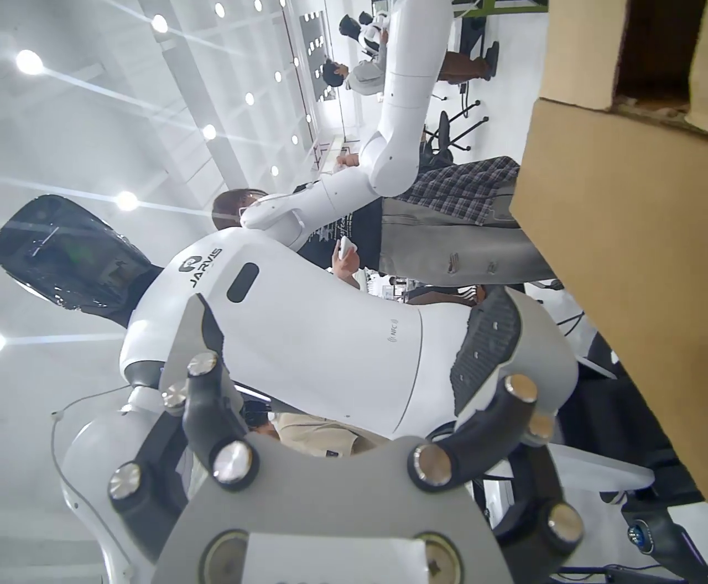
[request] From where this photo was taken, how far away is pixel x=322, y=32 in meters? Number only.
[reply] 4.85
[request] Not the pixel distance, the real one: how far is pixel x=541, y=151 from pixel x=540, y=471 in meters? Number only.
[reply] 0.26
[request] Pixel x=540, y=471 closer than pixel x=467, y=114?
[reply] Yes.
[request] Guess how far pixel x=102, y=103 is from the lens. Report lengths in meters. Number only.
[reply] 2.92
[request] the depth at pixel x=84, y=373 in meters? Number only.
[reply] 2.56
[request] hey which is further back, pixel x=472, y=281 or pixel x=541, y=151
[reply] pixel x=472, y=281
